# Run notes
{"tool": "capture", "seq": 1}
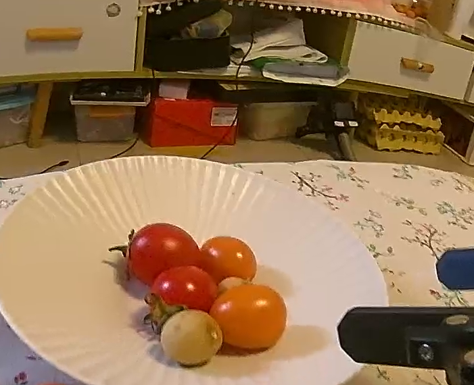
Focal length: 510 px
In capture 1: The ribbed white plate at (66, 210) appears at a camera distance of twenty-nine centimetres.
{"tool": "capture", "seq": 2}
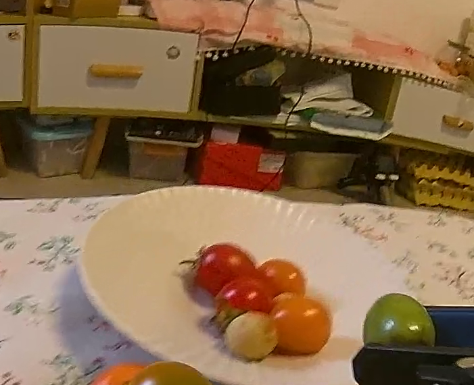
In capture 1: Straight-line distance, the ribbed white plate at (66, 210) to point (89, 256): three centimetres.
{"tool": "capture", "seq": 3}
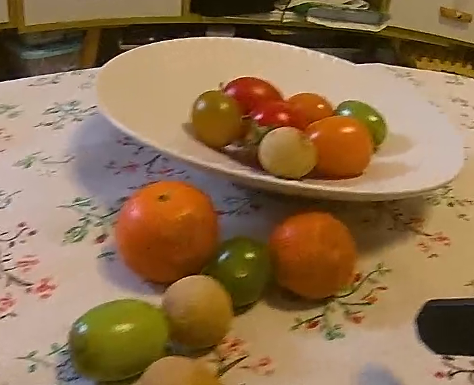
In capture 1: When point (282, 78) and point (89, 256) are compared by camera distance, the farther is point (282, 78).
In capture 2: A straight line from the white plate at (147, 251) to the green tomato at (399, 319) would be twenty centimetres long.
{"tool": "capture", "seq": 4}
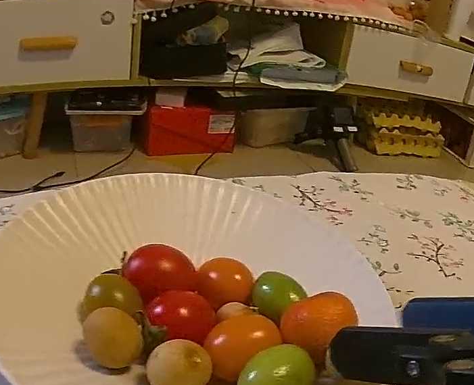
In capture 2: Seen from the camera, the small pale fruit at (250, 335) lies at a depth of twenty-five centimetres.
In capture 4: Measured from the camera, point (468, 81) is one hundred forty-five centimetres away.
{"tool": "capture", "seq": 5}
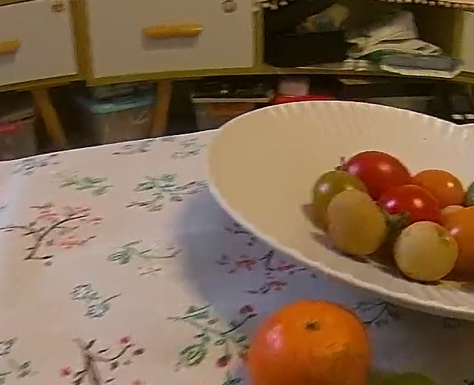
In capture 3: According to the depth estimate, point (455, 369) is eighteen centimetres from the camera.
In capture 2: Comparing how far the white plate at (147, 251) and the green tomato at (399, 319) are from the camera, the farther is the white plate.
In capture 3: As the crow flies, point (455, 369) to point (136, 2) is one hundred nine centimetres.
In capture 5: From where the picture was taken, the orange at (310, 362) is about fifteen centimetres away.
